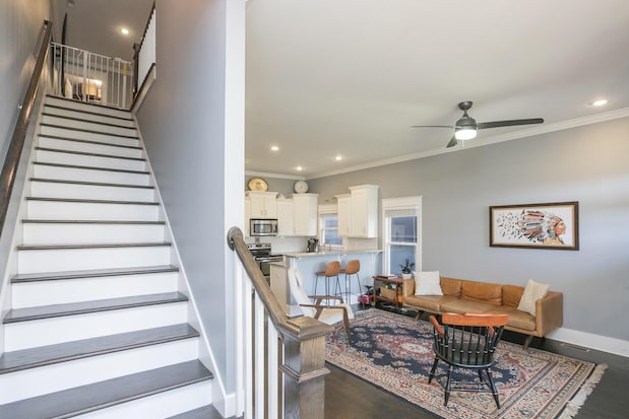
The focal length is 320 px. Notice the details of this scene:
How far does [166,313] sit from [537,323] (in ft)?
13.3

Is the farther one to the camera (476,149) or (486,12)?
(476,149)

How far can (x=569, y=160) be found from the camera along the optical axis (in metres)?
4.17

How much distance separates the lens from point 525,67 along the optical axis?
2801 mm

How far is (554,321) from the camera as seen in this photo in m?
3.98

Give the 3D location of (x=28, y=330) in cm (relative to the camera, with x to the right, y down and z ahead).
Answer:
(-154, 65, 173)

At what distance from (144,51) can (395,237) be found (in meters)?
5.25

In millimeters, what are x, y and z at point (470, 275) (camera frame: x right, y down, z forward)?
(2528, 1067, 5108)

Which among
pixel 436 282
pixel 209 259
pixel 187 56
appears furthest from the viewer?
pixel 436 282

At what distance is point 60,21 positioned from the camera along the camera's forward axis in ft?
16.4

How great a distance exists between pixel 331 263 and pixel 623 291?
3845 mm

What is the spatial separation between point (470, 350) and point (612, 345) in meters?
2.47

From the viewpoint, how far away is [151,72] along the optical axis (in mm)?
3488

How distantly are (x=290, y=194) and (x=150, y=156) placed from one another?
17.5 ft

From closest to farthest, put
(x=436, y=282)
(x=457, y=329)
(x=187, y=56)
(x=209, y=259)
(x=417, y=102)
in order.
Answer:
(x=209, y=259)
(x=187, y=56)
(x=417, y=102)
(x=457, y=329)
(x=436, y=282)

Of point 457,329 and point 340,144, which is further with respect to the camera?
point 340,144

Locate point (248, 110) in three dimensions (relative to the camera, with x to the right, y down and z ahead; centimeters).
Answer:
(-80, -121, 389)

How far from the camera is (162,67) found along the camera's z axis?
313 cm

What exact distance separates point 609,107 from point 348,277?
15.0 feet

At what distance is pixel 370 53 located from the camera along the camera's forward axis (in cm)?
262

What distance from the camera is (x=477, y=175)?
512cm

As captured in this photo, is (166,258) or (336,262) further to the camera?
(336,262)

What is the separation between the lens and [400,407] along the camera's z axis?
2635 millimetres
